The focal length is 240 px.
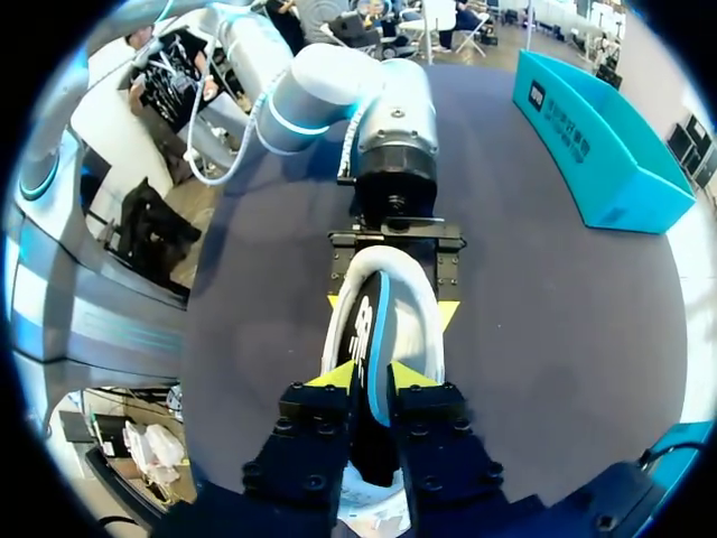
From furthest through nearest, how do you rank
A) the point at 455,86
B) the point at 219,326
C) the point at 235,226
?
the point at 455,86 > the point at 235,226 > the point at 219,326

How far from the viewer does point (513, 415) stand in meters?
0.19

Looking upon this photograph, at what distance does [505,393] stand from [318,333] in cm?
21.9

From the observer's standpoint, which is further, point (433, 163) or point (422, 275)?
point (433, 163)

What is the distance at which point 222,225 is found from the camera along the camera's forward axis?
0.35 metres

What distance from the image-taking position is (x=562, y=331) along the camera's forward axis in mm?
205

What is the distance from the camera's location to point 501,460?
17.0 cm

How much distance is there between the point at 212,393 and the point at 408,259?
0.33m

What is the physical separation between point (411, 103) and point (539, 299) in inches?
10.64

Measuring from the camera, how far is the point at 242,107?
2.05 m

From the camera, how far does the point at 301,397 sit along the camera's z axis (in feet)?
0.27

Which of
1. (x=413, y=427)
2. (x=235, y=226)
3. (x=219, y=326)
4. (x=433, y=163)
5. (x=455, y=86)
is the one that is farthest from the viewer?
(x=455, y=86)

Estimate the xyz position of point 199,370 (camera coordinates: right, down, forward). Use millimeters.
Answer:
(-266, 145, 266)

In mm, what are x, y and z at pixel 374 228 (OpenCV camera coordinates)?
(1, -46, 226)

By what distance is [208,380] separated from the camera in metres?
0.26

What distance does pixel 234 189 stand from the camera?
0.38 meters

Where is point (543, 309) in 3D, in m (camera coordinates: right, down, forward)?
(0.196, 0.039, 0.219)

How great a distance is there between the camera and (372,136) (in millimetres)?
220

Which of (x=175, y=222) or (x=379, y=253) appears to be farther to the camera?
(x=175, y=222)

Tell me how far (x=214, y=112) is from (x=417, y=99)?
137.4 centimetres

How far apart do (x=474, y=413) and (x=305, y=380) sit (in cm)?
18.8

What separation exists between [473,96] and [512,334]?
48.9cm

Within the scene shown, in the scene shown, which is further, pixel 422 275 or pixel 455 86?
pixel 455 86
